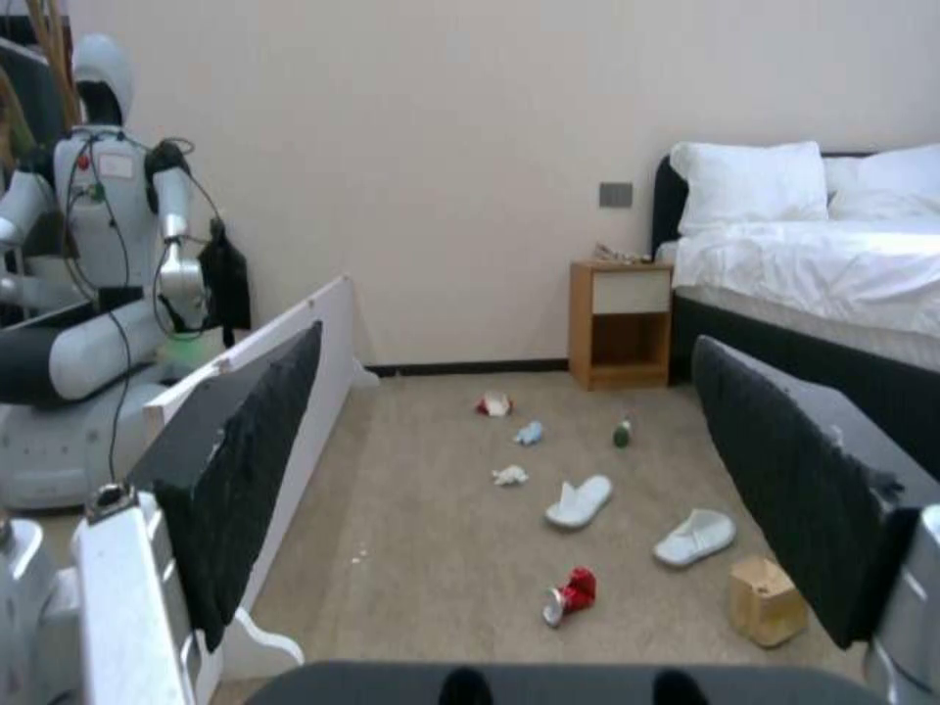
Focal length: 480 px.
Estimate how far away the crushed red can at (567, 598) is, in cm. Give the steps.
Actual size ≈ 13.0 cm
Opposite edges: (544, 619), (594, 577)
Size in the image = sqrt((594 - 544)^2 + (619 - 577)^2) = 65 px
Distance from the camera = focal length * actual size / size in the image = 480 * 13.0 / 65 = 96.0 cm
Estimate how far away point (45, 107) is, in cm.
236.0
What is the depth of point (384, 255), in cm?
239.3
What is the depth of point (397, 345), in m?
2.465
